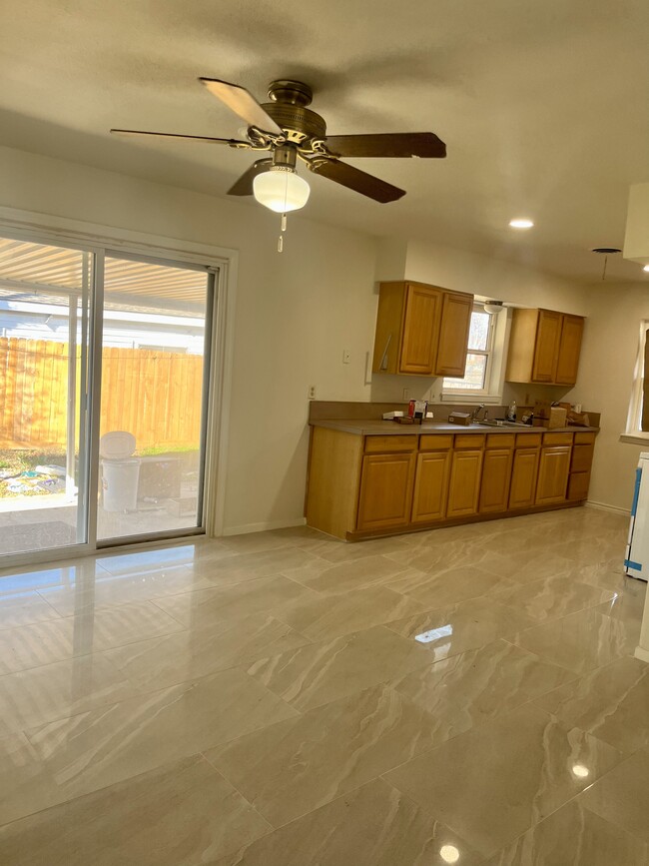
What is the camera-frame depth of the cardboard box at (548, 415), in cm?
632.0
